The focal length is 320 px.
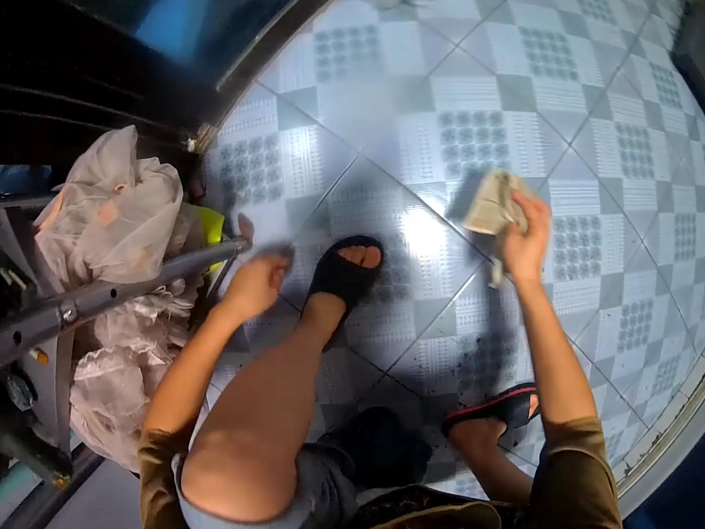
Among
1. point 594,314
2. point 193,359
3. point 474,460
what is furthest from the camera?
point 594,314

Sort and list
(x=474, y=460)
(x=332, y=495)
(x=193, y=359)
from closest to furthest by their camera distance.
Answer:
(x=332, y=495)
(x=193, y=359)
(x=474, y=460)

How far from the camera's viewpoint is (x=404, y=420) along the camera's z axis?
0.619 m

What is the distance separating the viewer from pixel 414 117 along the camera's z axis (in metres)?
0.534

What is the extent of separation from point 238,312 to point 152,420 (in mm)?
191

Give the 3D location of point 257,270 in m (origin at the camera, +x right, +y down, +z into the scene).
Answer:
(-0.135, 0.007, 0.434)

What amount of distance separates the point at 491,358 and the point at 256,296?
0.479 m

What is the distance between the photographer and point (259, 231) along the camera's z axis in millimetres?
595

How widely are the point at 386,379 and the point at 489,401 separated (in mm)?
239

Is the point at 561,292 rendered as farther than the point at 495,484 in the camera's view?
Yes

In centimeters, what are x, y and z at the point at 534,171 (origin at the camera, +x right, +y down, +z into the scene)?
(34.9, -18.4, 52.0)

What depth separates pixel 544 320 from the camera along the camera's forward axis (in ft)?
1.096

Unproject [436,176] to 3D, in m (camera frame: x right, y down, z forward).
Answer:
(0.151, -0.162, 0.544)

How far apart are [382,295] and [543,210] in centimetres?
32.4

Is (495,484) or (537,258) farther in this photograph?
(495,484)

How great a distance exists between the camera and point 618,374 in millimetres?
571

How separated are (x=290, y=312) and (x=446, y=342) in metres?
0.314

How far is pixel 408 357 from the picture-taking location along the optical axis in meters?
0.606

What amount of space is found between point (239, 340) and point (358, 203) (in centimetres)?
36.9

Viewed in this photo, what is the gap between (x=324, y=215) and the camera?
57.9 centimetres

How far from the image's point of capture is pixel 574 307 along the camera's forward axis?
0.556m

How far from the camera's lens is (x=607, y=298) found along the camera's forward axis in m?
0.544

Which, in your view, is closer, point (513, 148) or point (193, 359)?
point (193, 359)
